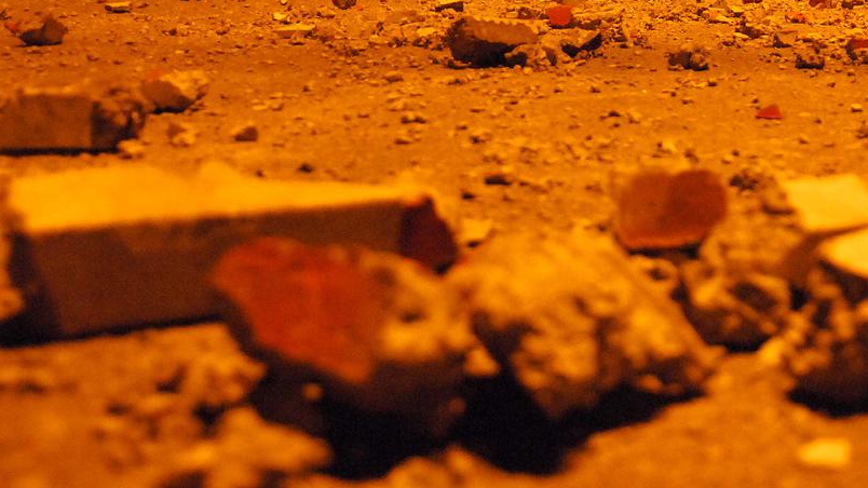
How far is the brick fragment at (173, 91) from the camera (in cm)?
333.6
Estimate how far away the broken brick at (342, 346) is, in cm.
138.8
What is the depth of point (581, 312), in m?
1.555
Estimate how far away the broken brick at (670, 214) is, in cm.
195.1
